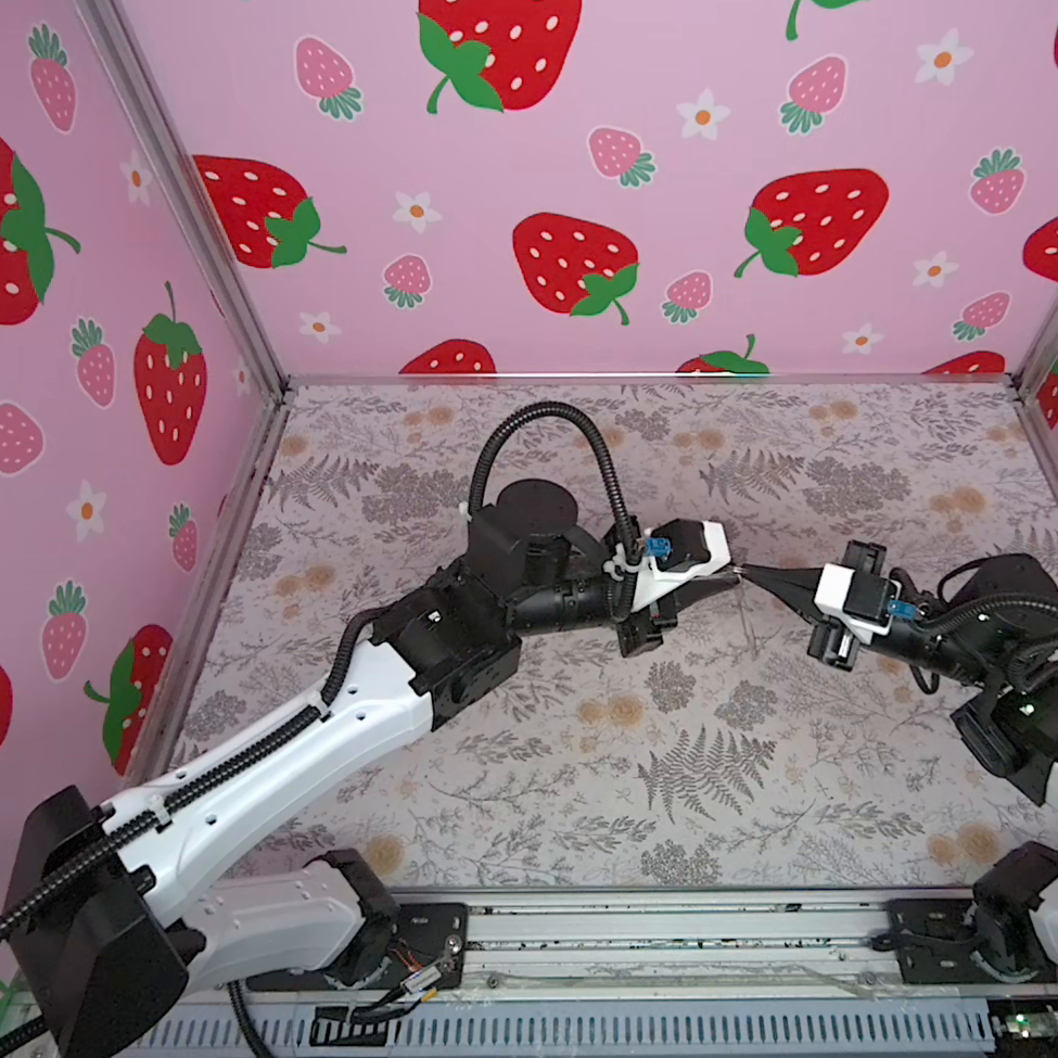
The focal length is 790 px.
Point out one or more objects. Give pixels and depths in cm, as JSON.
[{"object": "aluminium base rail", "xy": [752, 973], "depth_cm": 74.6}]
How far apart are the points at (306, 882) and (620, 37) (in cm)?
88.4
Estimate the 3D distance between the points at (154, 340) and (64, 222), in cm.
19.4
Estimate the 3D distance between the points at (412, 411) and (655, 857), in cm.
71.5
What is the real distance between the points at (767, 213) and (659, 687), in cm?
62.6
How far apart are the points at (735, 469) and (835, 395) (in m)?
0.226
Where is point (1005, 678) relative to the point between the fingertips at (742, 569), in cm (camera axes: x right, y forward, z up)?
17.1, -9.4, -6.4
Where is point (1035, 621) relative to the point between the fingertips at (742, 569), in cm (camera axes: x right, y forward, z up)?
17.8, -12.2, -1.8
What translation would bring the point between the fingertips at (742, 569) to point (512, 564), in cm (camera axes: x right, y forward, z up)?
-17.5, -13.0, 2.1
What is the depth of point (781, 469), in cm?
113.9
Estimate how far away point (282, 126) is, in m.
0.955
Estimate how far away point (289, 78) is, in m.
0.914
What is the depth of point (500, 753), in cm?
88.1
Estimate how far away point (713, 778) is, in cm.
86.1
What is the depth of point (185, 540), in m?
1.031
